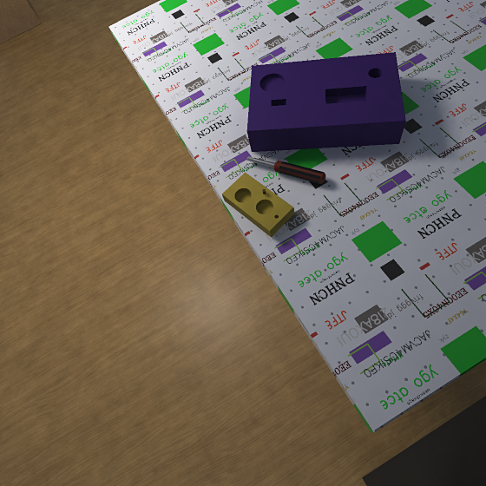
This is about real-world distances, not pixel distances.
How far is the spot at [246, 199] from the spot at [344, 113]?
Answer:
184 millimetres
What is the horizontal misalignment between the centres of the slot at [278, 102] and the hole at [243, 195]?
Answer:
150 millimetres
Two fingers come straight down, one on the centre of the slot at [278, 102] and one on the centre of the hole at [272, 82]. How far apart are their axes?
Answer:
43 millimetres
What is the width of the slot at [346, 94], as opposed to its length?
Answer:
29 millimetres
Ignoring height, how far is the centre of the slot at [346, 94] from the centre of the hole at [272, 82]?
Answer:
114 millimetres
